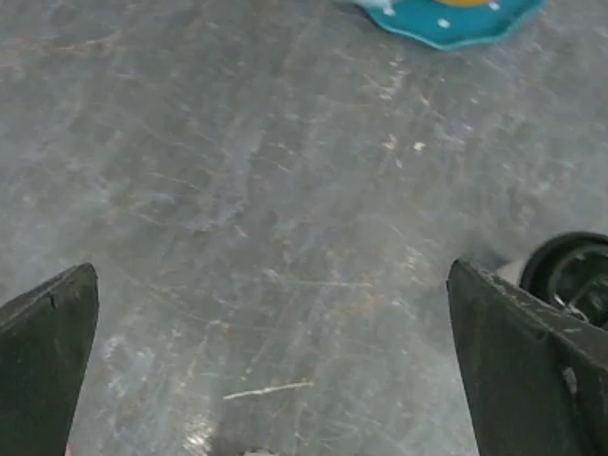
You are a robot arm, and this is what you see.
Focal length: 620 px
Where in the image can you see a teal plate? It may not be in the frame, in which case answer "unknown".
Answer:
<459, 16>
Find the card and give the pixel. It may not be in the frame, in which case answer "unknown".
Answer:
unknown
